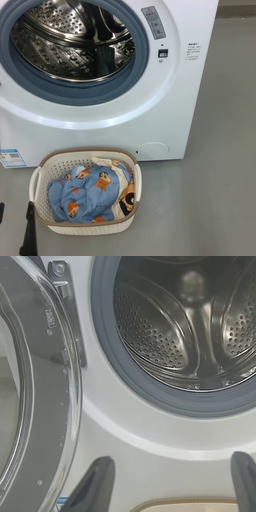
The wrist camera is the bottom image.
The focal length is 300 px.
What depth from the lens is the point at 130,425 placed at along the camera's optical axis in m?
0.496

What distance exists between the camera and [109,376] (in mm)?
461

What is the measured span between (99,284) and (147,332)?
35.1 centimetres

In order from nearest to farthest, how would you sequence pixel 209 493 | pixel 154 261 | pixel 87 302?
1. pixel 87 302
2. pixel 209 493
3. pixel 154 261

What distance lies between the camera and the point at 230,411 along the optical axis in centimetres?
47.1

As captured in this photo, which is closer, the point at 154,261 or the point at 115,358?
the point at 115,358

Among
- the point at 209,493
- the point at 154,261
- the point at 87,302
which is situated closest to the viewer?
the point at 87,302

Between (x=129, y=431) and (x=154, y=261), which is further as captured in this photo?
(x=154, y=261)

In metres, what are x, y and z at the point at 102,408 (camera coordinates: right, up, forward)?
(-0.039, -0.039, 0.486)

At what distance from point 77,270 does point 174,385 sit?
0.717ft

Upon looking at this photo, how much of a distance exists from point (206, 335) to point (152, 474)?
387 millimetres

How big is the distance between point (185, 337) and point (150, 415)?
33.4 centimetres

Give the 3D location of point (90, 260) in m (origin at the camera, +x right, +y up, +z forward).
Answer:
(-0.045, 0.153, 0.393)

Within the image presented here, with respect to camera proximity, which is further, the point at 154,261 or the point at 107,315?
the point at 154,261

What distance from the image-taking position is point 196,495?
1.747 ft

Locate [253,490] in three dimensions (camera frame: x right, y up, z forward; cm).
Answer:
(3.6, -3.1, 7.9)

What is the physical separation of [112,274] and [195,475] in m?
0.353

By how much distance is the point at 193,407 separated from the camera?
47.5 centimetres

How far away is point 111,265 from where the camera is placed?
390 millimetres

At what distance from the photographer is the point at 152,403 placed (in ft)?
1.566

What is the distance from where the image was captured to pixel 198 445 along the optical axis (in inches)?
19.77

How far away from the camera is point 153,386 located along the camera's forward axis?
47.0 centimetres

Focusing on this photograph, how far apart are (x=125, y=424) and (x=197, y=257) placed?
16.21 inches
